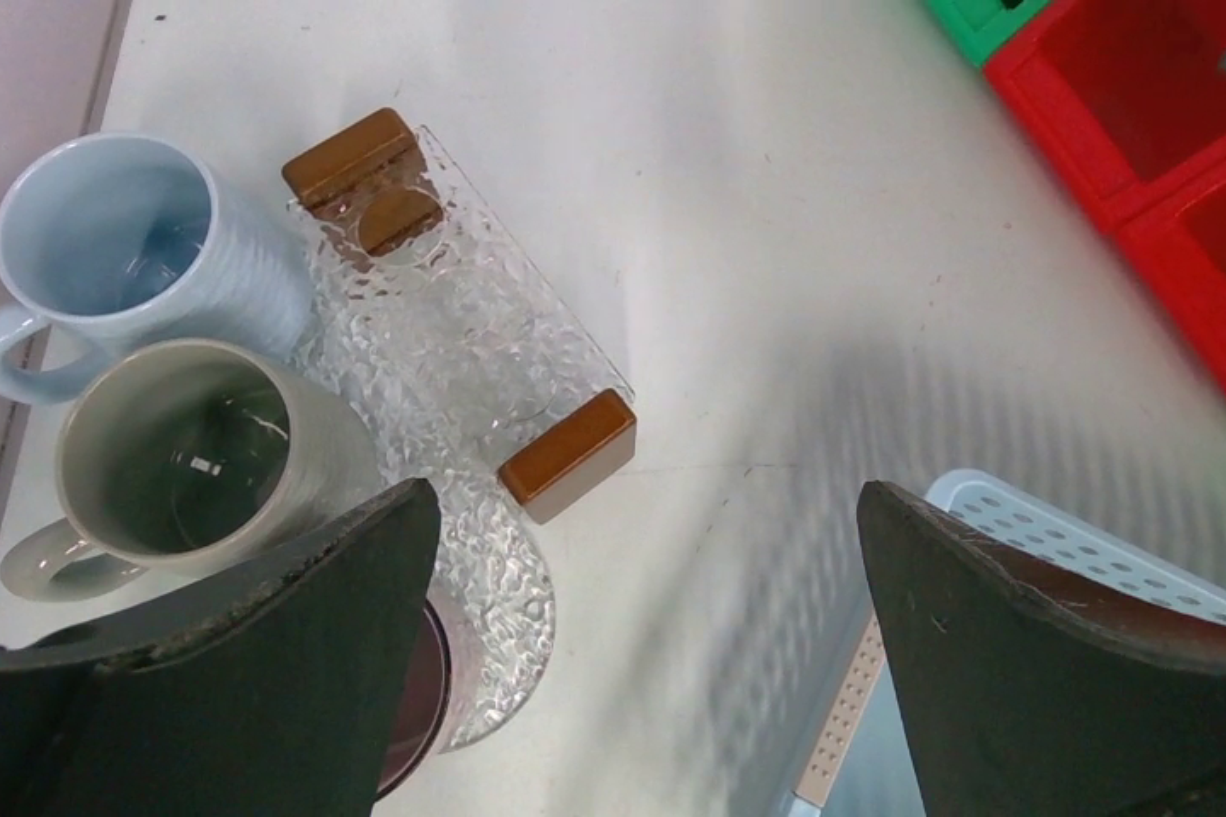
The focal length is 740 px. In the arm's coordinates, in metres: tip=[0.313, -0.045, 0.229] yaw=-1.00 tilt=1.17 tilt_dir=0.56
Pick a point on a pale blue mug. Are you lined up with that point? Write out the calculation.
Pale blue mug: pixel (145, 259)
Where the gripper would land if lowered straight down: (636, 581)
Gap right in the image ≈ -0.252 m
Gap up in the image ≈ 0.158 m
Image right, in the arm's axes = (cos(yaw), sin(yaw)) = (cos(-1.00), sin(-1.00)) = (0.540, -0.841)
Image up, in the arm's axes = (-sin(yaw), cos(yaw)) = (0.841, 0.540)
Move = gap right * image right + gap up * image up = -0.252 * (0.540, -0.841) + 0.158 * (0.841, 0.540) = (-0.003, 0.297) m
New position = tip + move = (0.313, -0.045) + (-0.003, 0.297) = (0.310, 0.252) m
Length of the move = sqrt((-0.003)^2 + 0.297^2) = 0.297 m
Lined up (within 0.02 m)? 0.297 >= 0.02, so no
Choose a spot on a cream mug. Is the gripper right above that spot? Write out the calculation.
Cream mug: pixel (215, 455)
Where the gripper would land if lowered straight down: (636, 581)
Gap right in the image ≈ -0.209 m
Gap up in the image ≈ 0.059 m
Image right, in the arm's axes = (cos(yaw), sin(yaw)) = (cos(-1.00), sin(-1.00)) = (0.540, -0.841)
Image up, in the arm's axes = (-sin(yaw), cos(yaw)) = (0.841, 0.540)
Move = gap right * image right + gap up * image up = -0.209 * (0.540, -0.841) + 0.059 * (0.841, 0.540) = (-0.063, 0.208) m
New position = tip + move = (0.313, -0.045) + (-0.063, 0.208) = (0.250, 0.163) m
Length of the move = sqrt((-0.063)^2 + 0.208^2) = 0.217 m
Lined up (within 0.02 m)? 0.217 >= 0.02, so no
